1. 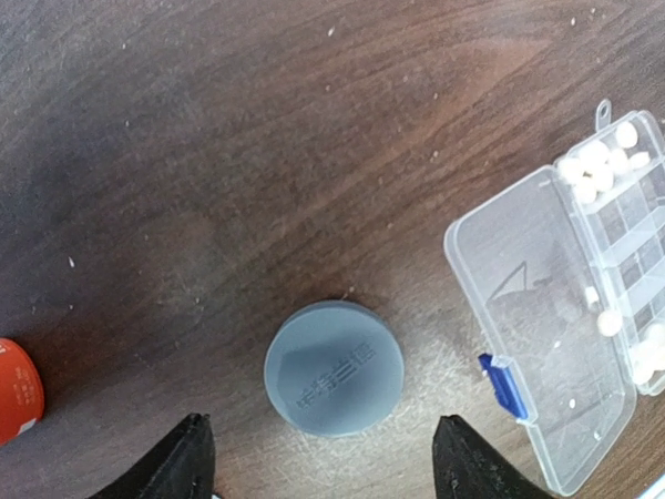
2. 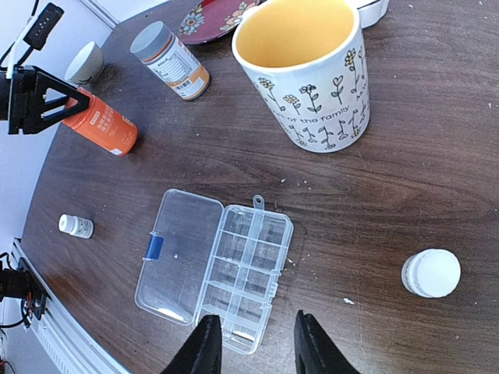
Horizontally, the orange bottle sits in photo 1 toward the left.
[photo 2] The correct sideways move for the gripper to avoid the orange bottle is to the right.
